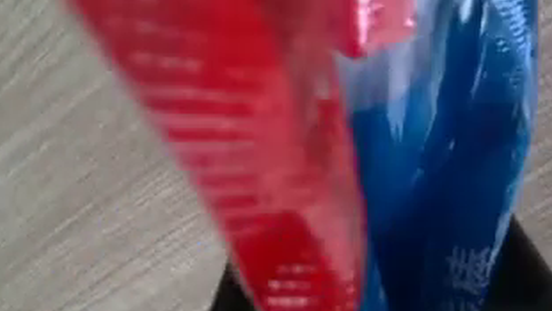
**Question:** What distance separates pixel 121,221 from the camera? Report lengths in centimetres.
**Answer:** 25.1cm

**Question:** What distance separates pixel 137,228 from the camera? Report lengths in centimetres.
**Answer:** 25.1cm

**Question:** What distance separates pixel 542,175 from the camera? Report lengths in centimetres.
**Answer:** 21.0cm

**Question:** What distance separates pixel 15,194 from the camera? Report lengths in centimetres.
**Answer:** 25.4cm

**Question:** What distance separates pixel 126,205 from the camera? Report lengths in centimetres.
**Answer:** 24.7cm

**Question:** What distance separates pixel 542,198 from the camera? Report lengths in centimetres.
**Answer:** 21.3cm

